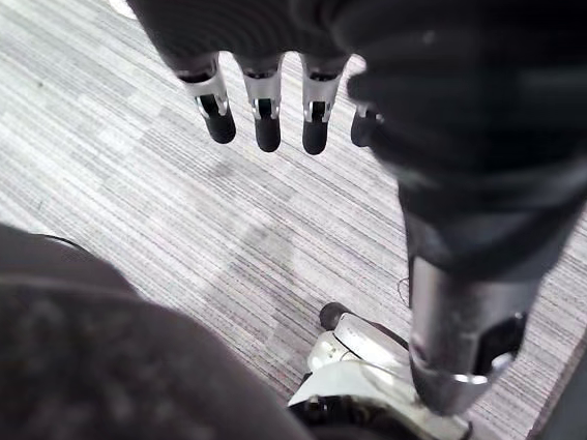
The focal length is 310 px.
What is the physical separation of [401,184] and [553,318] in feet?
2.115

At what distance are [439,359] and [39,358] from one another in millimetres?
102

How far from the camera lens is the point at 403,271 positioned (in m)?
0.560

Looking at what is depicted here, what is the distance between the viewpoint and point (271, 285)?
0.569 meters

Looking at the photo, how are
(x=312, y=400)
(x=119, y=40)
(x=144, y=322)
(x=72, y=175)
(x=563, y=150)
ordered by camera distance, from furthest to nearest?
(x=119, y=40)
(x=72, y=175)
(x=312, y=400)
(x=144, y=322)
(x=563, y=150)

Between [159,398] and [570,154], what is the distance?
10.1 centimetres

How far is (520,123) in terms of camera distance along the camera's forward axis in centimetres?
6.1

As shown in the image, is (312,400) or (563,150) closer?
(563,150)

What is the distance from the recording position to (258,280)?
572 mm

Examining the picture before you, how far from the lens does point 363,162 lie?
1.999ft

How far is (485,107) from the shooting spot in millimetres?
62

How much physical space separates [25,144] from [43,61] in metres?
0.193

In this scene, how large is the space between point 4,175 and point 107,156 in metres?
0.210

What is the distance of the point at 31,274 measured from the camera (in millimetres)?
88

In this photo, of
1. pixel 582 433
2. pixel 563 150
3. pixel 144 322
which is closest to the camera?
pixel 563 150

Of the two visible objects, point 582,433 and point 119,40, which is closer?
point 582,433

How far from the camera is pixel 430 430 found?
0.195 m

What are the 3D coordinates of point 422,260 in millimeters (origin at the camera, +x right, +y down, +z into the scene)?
(32, 10, 77)

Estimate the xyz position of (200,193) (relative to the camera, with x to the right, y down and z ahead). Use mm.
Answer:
(-180, -52, 613)

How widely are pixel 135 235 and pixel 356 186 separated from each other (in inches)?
16.96

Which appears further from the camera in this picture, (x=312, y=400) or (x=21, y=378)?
(x=312, y=400)

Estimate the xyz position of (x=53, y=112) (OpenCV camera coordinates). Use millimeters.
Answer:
(-497, -223, 666)

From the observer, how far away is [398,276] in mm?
559
